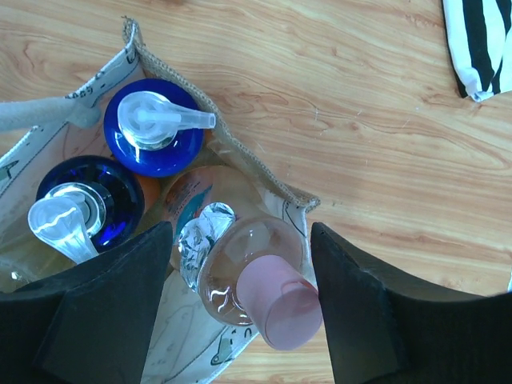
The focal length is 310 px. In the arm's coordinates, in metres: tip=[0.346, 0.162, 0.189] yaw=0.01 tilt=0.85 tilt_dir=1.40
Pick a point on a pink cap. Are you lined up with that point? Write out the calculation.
Pink cap: at (279, 308)
Spot straight below the gripper: (240, 230)
Offset right in the image ≈ 0.009 m
Offset up in the image ≈ -0.024 m
Image right, in the arm's axes = (cos(yaw), sin(yaw)) = (cos(0.01), sin(0.01)) = (1.000, 0.010)
Image up, in the arm's axes = (-sin(yaw), cos(yaw)) = (-0.010, 1.000)
Move = offset right × image right + offset up × image up = 0.009 × (1.000, 0.010) + (-0.024) × (-0.010, 1.000) = (0.009, -0.024) m
Target = tip + move = (0.346, 0.162) + (0.009, -0.024) = (0.355, 0.138) m
Length of the move = √(0.009² + (-0.024)²) = 0.026 m
Lined up (within 0.02 m)? 0.026 ≥ 0.02, so no
